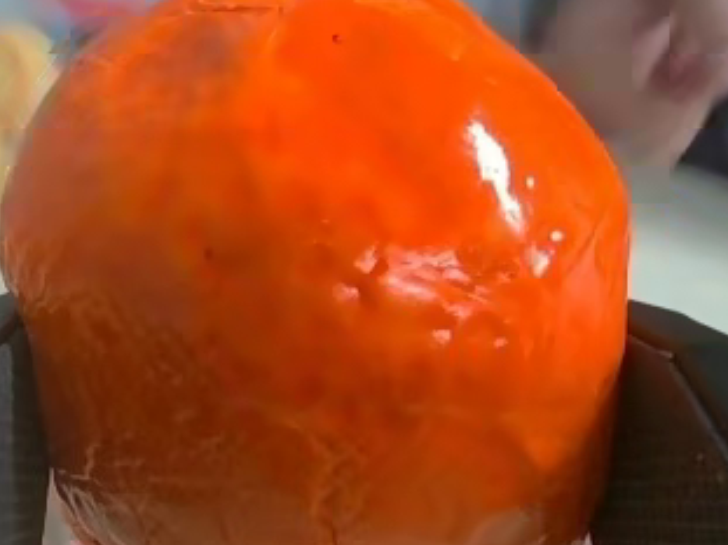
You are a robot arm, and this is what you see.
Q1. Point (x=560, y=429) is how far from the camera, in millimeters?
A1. 80

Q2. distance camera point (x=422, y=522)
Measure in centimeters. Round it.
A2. 8

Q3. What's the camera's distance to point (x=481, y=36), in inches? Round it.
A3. 3

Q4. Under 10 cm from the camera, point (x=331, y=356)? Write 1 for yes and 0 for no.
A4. 1

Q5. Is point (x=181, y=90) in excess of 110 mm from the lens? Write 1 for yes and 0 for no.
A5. 0

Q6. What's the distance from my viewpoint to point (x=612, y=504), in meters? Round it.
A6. 0.09

